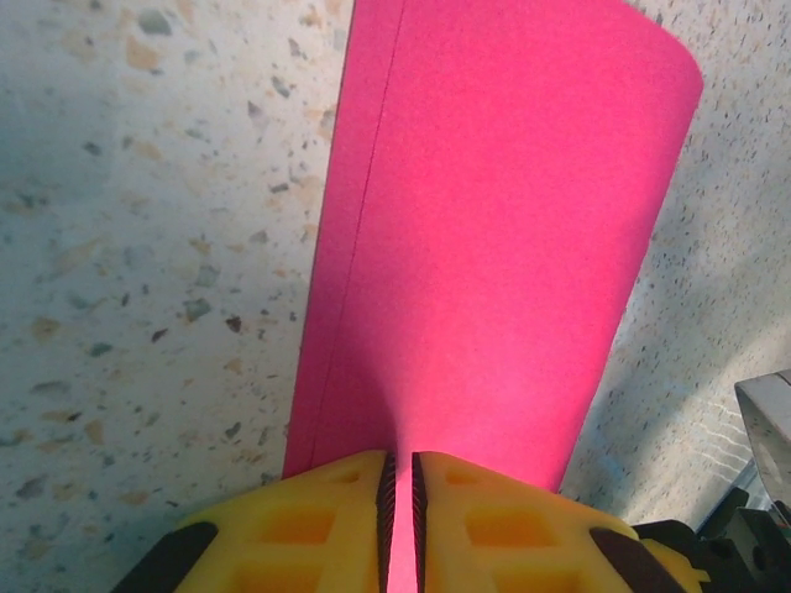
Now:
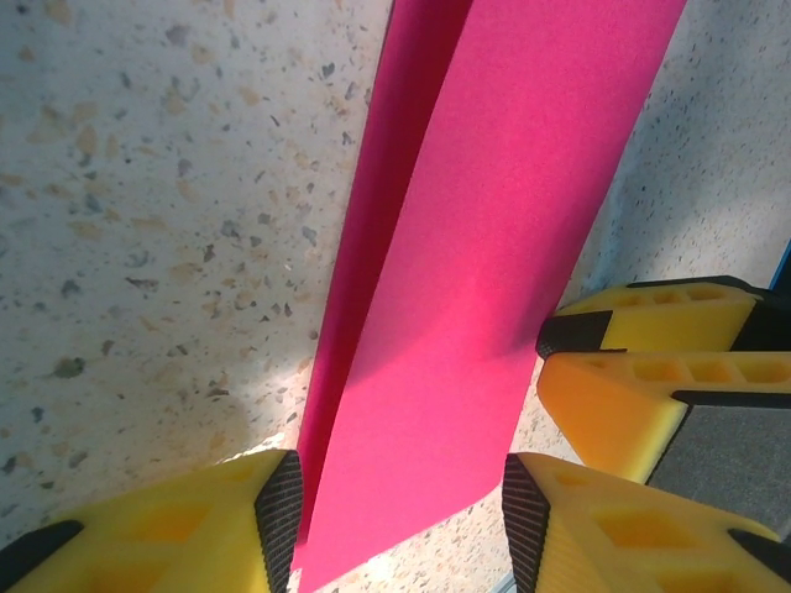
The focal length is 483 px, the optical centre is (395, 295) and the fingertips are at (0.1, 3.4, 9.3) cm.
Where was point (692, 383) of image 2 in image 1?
out of view
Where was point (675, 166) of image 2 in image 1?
[681, 315]
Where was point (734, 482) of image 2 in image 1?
out of view
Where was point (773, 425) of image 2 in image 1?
out of view
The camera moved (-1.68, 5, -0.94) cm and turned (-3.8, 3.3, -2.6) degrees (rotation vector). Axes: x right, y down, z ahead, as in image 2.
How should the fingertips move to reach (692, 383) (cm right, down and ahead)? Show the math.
Same point in image 1: out of view, so can't triangulate
Depth: about 11.5 cm
Right of the camera = (x - centre x) * depth / focal length = (692 - 395) * 11.5 / 483 = 7.1 cm
Down from the camera = (y - centre y) * depth / focal length = (383 - 295) * 11.5 / 483 = 2.1 cm
From the fingertips = (right, down, depth) - fingertips = (7.1, 2.1, 11.5) - (0.1, 3.4, 9.3) = (7.0, -1.3, 2.2) cm
Is that point where the fingertips would close? no
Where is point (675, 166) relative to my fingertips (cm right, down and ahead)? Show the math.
Same point in image 1: (681, 315)
Lens distortion: small
Corrected for the turn = (681, 315) rotated by (3.8, -3.3, 2.6) degrees = (644, 295)
Disparity in y = 295 - 166 = 129 px
Pixels from centre = 295 - 295 = 0 px
Depth = (focal length * move down - pixels from centre * move ahead) / disparity = (483 * 5 - 0 * (-0.94)) / 129 = (2415 - 0) / 129 = 2415 / 129 = 18.7 cm
Right of the camera = (x - centre x) * depth / focal length = (675 - 395) * 18.7 / 483 = 10.8 cm
Down from the camera = (y - centre y) * depth / focal length = (166 - 295) * 18.7 / 483 = -5.0 cm
From the fingertips = (right, down, depth) - fingertips = (10.8, -5.0, 18.7) - (0.1, 3.4, 9.3) = (10.7, -8.4, 9.4) cm
Is that point where the fingertips would close? no
